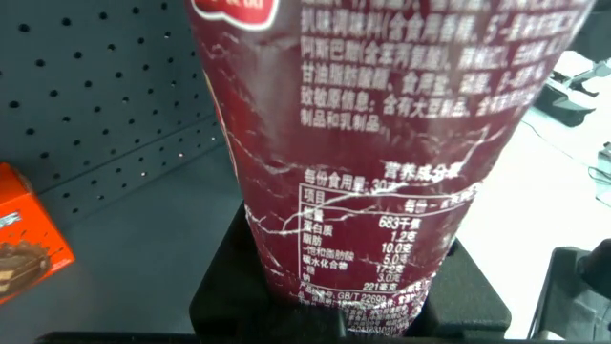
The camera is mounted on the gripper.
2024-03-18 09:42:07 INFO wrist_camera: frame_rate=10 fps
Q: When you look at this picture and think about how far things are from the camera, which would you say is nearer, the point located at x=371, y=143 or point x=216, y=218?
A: The point located at x=371, y=143.
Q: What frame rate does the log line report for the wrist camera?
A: The log line reports a frame rate of 10 fps.
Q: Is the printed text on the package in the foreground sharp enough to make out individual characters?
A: Yes, many of the printed characters are legible, although some are slightly soft.
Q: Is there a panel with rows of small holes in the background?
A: Yes, a dark panel with rows of small holes is visible in the background.
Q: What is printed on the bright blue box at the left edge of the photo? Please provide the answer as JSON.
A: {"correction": "The box at the left edge is orange-red, not bright blue.", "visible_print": "a picture of something brown and a small pale label"}
